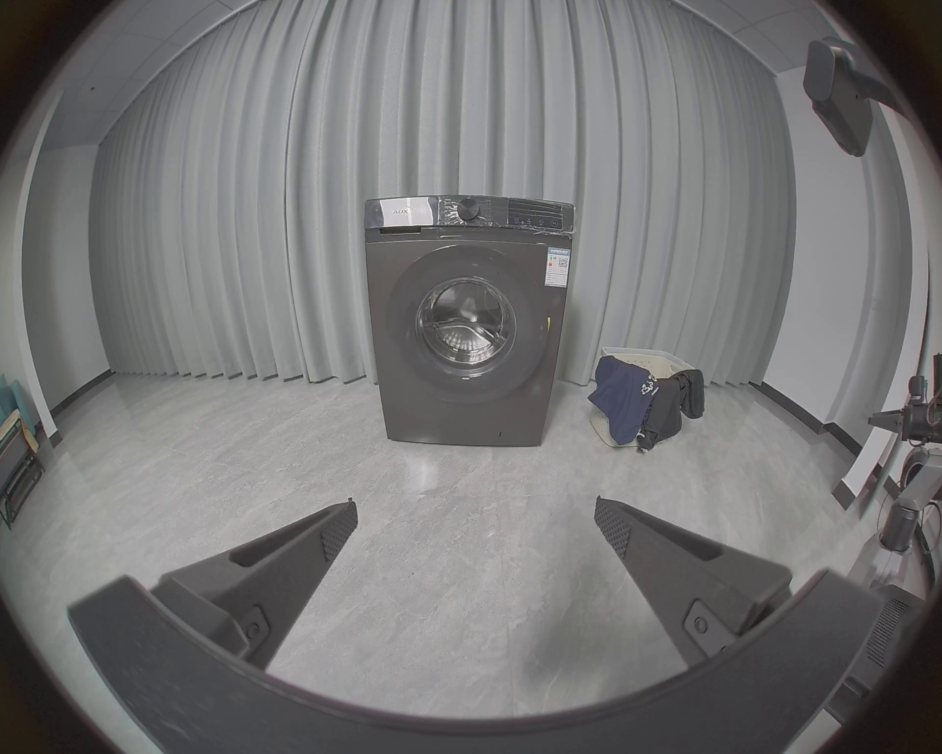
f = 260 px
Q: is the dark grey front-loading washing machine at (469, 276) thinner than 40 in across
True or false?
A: True
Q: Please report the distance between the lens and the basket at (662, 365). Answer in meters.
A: Somewhere near 1.015 m.
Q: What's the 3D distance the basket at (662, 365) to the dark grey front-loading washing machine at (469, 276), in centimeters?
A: Close to 97.9 cm.
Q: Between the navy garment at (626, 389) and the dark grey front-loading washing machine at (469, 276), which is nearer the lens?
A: The dark grey front-loading washing machine, it seems.
